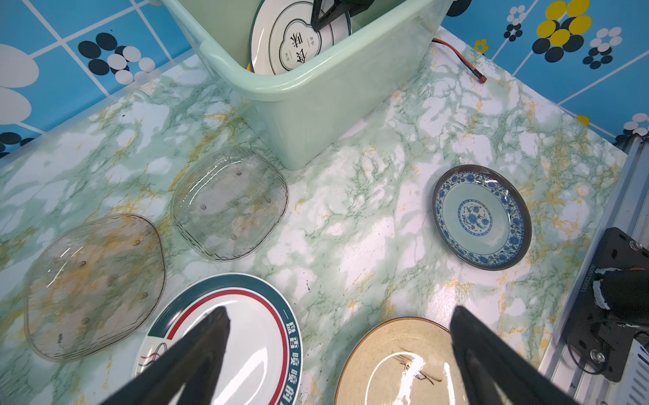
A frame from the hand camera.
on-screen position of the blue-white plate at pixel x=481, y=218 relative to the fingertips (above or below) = above
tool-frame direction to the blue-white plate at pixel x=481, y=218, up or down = down
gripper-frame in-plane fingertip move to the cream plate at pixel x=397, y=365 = right: 76 millimeters, down: 215 millimeters
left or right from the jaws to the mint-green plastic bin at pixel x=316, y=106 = left
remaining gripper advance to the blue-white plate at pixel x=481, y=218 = 235 millimeters
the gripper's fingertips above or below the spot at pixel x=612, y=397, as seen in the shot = above
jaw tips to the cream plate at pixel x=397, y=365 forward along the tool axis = 94 millimeters
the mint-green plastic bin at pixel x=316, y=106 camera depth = 244 millimeters
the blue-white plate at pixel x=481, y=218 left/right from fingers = right: 228 millimeters
